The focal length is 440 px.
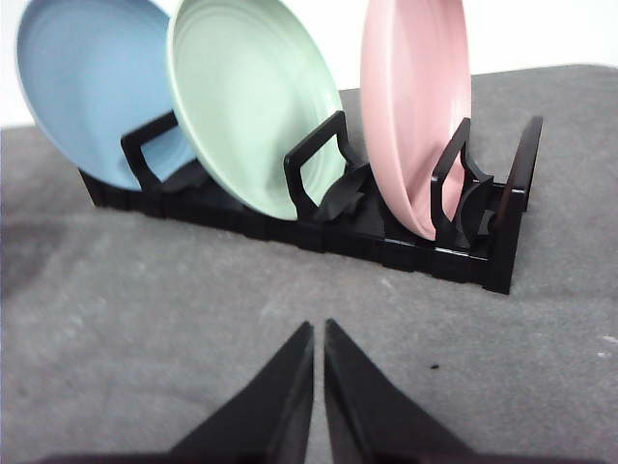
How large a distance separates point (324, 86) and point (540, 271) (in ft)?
0.846

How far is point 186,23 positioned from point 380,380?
307mm

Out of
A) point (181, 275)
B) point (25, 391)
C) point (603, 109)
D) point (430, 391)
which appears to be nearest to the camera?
point (430, 391)

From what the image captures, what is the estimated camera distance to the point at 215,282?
1.100 ft

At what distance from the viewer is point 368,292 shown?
310 millimetres

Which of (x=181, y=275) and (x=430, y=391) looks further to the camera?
(x=181, y=275)

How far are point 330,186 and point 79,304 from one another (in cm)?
22.7

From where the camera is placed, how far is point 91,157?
1.311ft

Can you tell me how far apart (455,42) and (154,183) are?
29.8cm

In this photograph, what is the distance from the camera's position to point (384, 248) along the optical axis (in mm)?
322

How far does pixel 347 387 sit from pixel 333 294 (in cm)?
22.6

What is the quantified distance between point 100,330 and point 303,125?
0.817 ft

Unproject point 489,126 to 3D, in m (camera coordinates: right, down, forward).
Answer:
(0.205, -0.125, 0.525)

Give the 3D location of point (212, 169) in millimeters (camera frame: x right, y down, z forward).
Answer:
(-73, -42, 304)

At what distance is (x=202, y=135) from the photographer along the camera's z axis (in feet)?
1.003

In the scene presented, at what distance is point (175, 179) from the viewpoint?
17.44 inches

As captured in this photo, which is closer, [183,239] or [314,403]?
[314,403]

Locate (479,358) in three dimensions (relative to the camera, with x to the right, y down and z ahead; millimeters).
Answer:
(94, 74, 255)

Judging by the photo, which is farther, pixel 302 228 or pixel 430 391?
pixel 302 228

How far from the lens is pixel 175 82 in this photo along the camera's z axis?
0.294m

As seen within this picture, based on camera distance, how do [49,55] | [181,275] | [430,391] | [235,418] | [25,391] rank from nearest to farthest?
[235,418] → [430,391] → [25,391] → [181,275] → [49,55]

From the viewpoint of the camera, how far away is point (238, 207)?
0.387 metres

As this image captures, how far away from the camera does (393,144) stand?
234mm
